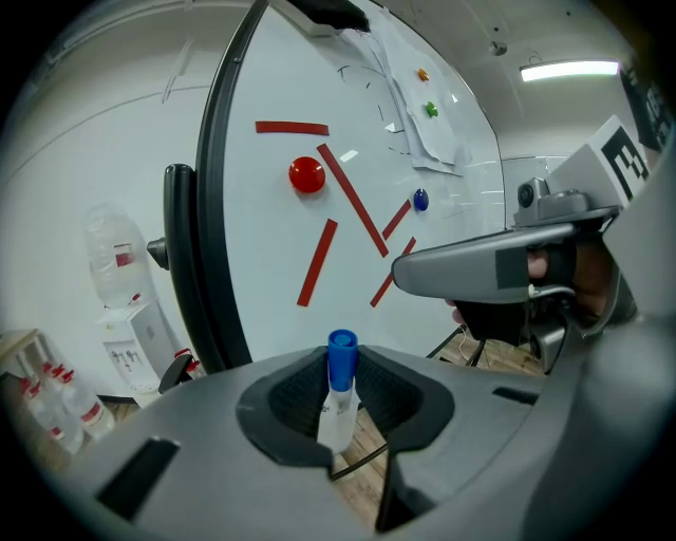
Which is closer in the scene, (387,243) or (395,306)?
(387,243)

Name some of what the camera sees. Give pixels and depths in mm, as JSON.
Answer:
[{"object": "marker", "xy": [338, 392], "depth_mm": 97}]

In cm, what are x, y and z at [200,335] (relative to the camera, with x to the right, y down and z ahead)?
(-10.2, 4.8, 9.0)

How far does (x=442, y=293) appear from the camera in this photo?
7.8cm

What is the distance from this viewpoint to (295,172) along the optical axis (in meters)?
0.106

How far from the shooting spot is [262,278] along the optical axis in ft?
0.382

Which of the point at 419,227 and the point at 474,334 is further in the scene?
the point at 419,227

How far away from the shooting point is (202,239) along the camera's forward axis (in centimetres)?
8.8

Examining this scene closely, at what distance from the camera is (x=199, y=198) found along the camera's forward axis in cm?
8.2

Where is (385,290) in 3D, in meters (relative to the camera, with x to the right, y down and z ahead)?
(0.055, 0.025, 0.186)

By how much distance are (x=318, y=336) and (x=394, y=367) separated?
96mm

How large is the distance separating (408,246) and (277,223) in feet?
0.516

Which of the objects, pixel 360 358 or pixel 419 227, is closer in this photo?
pixel 360 358

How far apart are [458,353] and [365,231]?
72.36 inches

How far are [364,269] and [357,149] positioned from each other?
12.4 cm

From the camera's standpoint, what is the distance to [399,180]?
170mm

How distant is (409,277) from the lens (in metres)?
0.091

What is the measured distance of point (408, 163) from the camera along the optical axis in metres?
0.173
